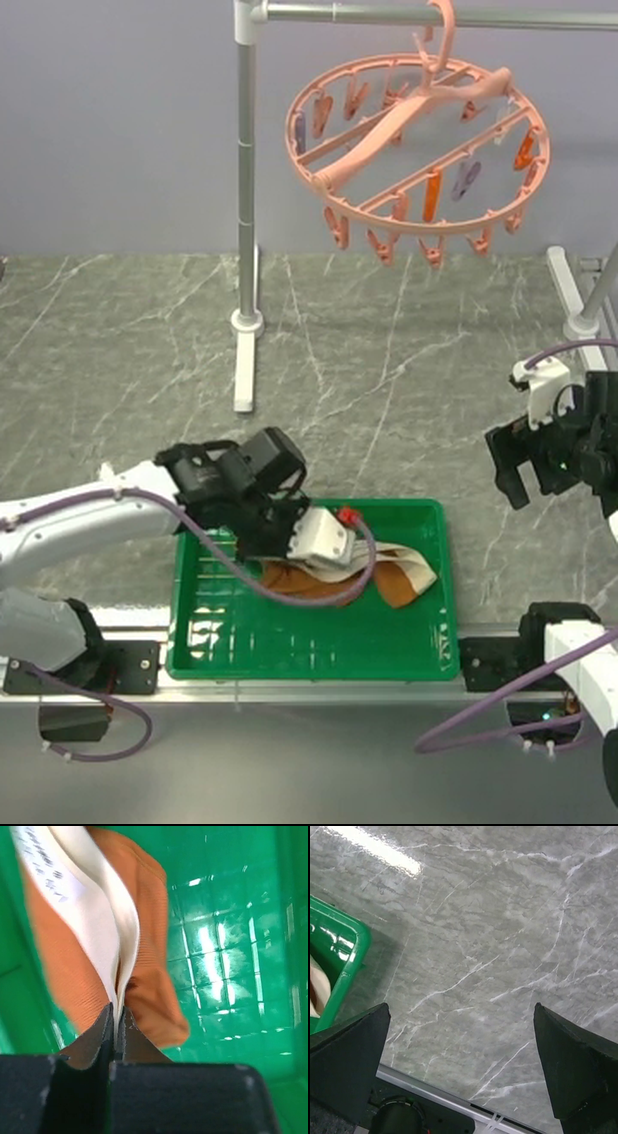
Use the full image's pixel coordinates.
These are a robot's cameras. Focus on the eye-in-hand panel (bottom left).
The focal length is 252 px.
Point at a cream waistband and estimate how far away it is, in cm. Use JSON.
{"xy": [107, 934], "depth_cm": 14.3}
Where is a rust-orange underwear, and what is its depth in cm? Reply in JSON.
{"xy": [149, 934], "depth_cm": 17.3}
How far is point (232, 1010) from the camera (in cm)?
21.7
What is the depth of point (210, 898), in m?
0.190
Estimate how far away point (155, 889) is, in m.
0.172
